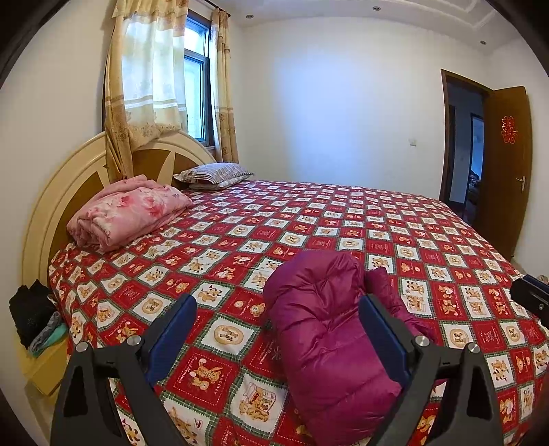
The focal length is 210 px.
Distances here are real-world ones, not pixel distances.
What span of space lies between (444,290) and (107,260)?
1.033 metres

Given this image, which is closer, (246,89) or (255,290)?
(255,290)

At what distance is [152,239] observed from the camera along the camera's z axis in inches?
27.99

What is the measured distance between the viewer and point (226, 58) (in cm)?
154.3

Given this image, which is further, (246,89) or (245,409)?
(246,89)

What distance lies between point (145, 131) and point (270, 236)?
1046 mm

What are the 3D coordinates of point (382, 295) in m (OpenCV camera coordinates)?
(0.175, 0.098, 0.309)

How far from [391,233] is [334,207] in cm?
35.6

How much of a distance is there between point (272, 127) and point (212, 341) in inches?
95.61

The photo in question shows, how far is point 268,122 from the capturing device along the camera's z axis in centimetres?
224.4

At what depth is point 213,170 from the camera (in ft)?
4.629

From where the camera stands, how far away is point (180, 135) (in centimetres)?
138.5

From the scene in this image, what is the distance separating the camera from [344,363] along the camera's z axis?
209 mm

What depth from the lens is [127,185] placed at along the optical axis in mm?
855

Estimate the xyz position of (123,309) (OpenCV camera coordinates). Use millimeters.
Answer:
(-344, 164, 360)

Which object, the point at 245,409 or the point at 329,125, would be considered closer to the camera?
the point at 245,409

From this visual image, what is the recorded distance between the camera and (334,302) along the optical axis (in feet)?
1.009
